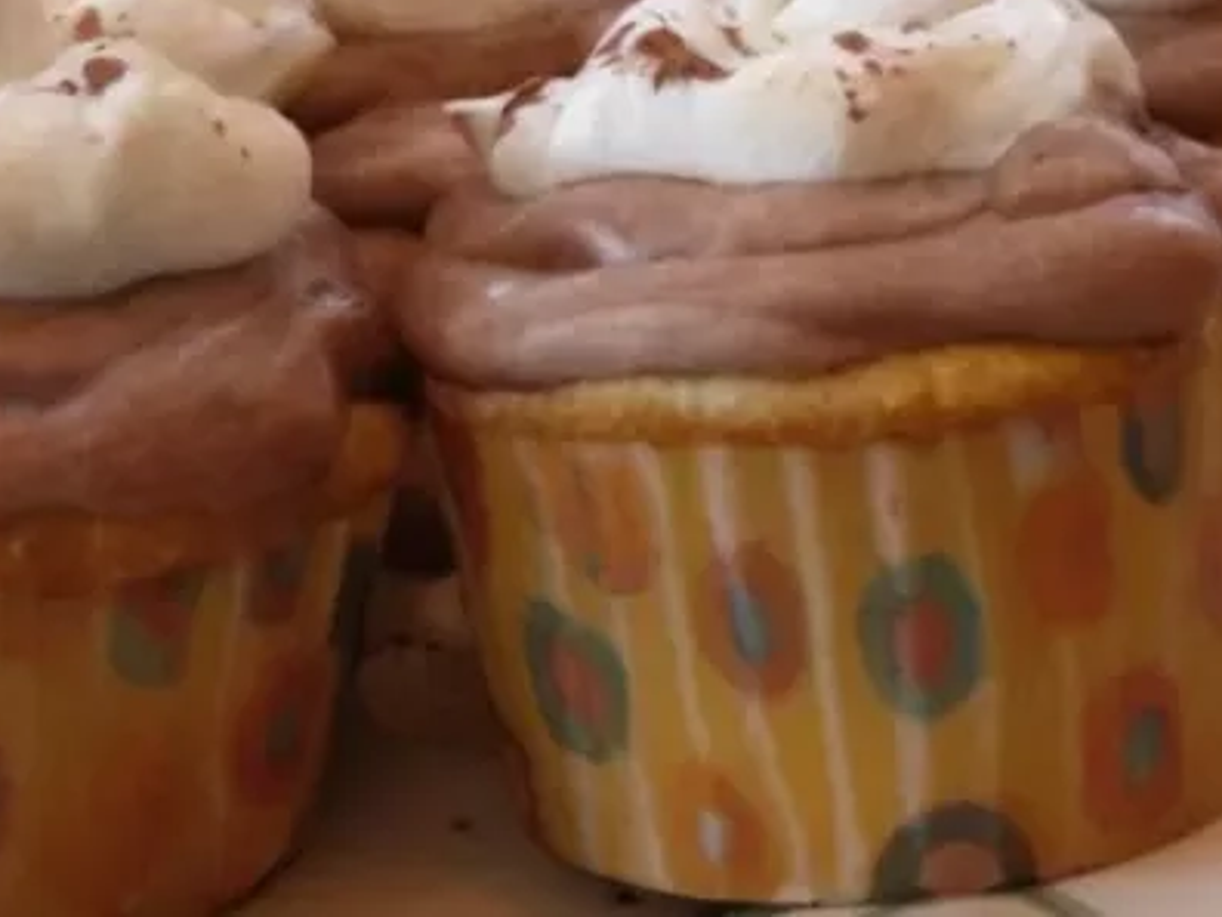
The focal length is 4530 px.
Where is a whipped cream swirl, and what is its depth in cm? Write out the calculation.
Location: (822, 75)
Opposite edges: (476, 137), (1112, 32)
Size in the image = √((1112 - 476)² + (137 - 32)²) = 645 px
Real size ≈ 5.1 cm
Distance from the camera = focal length · real size / size in the image = 4530 · 5.1 / 645 = 35.8 cm
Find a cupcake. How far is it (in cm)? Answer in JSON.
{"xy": [865, 421], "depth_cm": 34.1}
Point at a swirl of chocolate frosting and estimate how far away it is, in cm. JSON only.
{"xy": [843, 257], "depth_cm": 34.2}
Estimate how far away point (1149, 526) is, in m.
0.354
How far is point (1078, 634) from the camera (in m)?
0.353
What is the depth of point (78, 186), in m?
0.340
